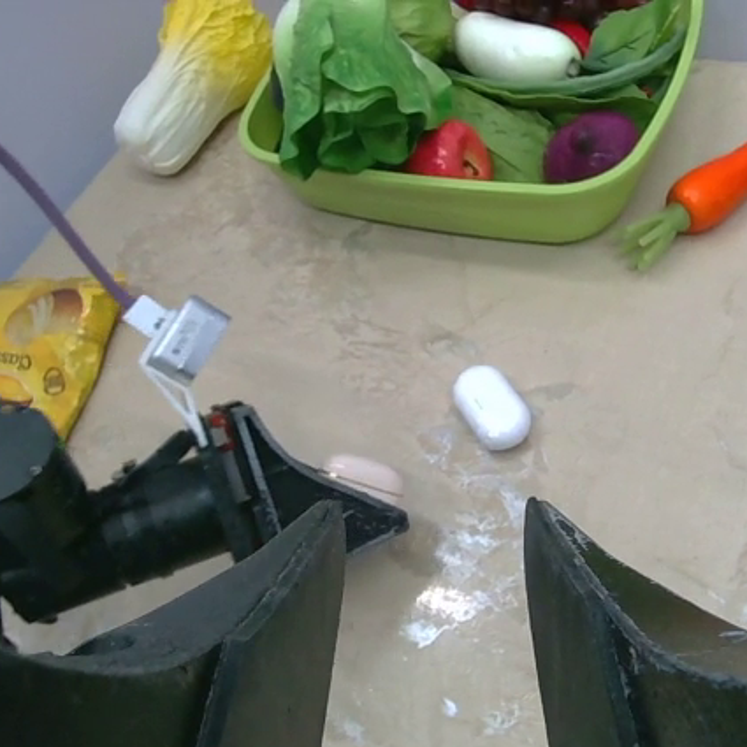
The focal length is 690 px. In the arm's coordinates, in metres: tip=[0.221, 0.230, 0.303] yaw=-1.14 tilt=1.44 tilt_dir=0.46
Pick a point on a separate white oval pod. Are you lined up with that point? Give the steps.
Separate white oval pod: pixel (487, 399)
Going straight down, the gripper lands at: (557, 729)
Error right in the picture ≈ -0.025 m
Error up in the picture ≈ 0.203 m
Picture right, in the arm's axes = (cos(yaw), sin(yaw)) = (cos(-1.14), sin(-1.14)) = (0.418, -0.909)
Picture up, in the arm's axes = (-sin(yaw), cos(yaw)) = (0.909, 0.418)
Move = error right × picture right + error up × picture up = -0.025 × (0.418, -0.909) + 0.203 × (0.909, 0.418) = (0.174, 0.108) m
New position = tip + move = (0.221, 0.230) + (0.174, 0.108) = (0.395, 0.338) m
Length of the move = √(0.174² + 0.108²) = 0.205 m
Lined up (within 0.02 m)? 0.205 ≥ 0.02, so no
